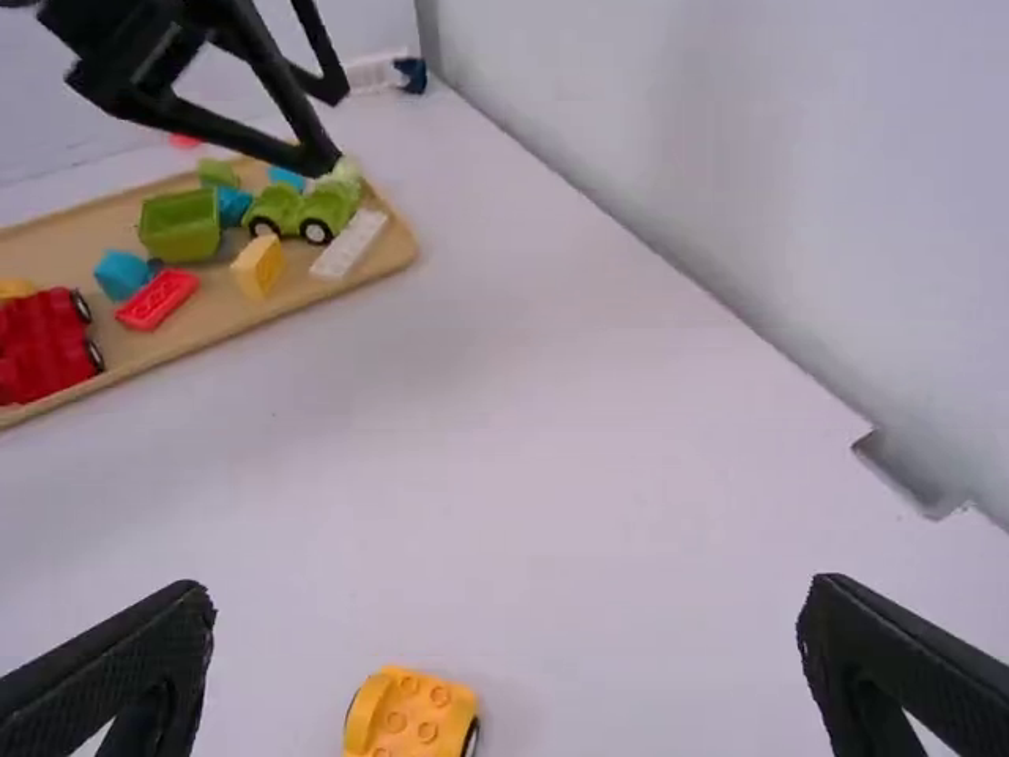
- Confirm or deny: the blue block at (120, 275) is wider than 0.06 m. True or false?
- False.
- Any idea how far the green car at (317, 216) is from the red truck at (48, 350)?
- 0.234 m.
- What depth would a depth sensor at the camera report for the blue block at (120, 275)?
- 0.507 m.
